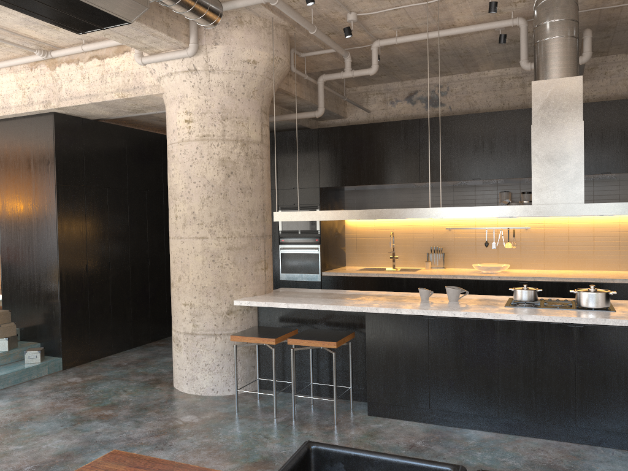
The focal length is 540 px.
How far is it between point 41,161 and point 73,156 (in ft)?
1.18

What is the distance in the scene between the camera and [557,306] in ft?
14.8

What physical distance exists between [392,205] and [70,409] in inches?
208

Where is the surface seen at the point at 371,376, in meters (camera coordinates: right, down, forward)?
(0.49, 1.22, 4.68)

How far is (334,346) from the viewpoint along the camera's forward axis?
4478 millimetres

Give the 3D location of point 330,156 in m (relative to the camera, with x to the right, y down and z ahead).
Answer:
(0.23, -1.13, 7.72)

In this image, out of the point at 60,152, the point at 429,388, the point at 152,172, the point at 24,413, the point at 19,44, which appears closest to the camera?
the point at 429,388

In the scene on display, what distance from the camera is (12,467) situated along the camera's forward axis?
384cm

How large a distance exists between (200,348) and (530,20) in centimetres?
480

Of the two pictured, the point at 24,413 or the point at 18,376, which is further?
the point at 18,376

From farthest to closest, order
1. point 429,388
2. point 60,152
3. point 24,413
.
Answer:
point 60,152 > point 24,413 > point 429,388

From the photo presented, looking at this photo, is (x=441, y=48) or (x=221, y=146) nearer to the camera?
(x=221, y=146)

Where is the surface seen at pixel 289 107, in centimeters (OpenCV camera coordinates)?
(-35, -183, 777)

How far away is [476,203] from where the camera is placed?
791 centimetres

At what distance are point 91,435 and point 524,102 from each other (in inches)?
264

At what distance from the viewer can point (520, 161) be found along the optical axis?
22.0 feet

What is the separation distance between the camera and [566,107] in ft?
14.0

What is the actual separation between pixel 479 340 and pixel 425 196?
13.7 feet

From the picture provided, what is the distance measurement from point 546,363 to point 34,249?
5.68 meters

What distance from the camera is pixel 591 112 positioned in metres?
6.37

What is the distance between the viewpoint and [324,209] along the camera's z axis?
7958 millimetres

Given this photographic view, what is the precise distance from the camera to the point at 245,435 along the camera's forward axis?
4.34 metres

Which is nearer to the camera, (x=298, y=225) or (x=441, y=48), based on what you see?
(x=441, y=48)
